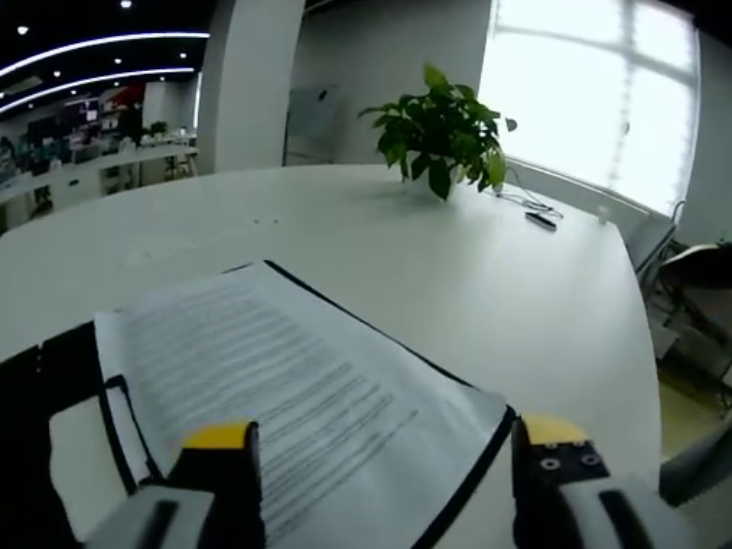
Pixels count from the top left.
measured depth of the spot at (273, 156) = 272.5 centimetres
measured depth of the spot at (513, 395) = 20.6 centimetres
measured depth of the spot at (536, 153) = 186.8 centimetres
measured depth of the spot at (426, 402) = 18.4 centimetres
